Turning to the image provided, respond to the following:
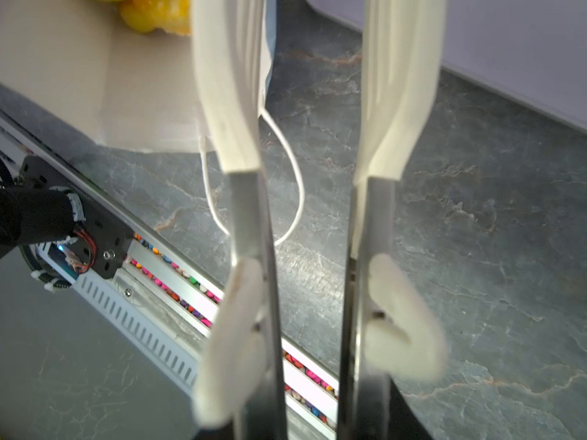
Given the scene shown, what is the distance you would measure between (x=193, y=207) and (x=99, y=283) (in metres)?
0.176

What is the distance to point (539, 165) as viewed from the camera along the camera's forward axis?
18.9 cm

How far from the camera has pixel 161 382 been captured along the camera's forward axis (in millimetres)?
331

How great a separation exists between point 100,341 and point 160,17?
1.237ft

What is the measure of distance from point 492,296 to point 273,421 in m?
0.232

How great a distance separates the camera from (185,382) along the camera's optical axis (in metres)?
0.320

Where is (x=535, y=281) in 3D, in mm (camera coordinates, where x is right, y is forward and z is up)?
(207, 196, -49)

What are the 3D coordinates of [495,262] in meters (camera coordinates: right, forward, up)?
(0.178, 0.204, -0.035)

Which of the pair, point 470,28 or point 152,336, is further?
point 152,336

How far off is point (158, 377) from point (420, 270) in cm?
33.9

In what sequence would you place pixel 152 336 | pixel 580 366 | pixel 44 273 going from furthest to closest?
pixel 44 273, pixel 152 336, pixel 580 366

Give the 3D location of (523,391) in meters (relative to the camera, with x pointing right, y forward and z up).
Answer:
(0.202, 0.205, -0.141)

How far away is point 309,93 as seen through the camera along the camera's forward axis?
24.6cm

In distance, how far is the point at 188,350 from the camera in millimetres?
315

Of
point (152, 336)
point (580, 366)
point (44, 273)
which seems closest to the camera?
point (580, 366)

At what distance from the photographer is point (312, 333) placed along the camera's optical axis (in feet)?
0.863

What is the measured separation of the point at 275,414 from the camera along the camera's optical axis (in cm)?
6.3

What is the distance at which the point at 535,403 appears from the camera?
0.665ft

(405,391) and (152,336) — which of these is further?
(152,336)

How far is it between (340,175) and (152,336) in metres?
0.300

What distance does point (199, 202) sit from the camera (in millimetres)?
297

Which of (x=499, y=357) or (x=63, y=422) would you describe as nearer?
(x=499, y=357)

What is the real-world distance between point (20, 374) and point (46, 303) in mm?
122
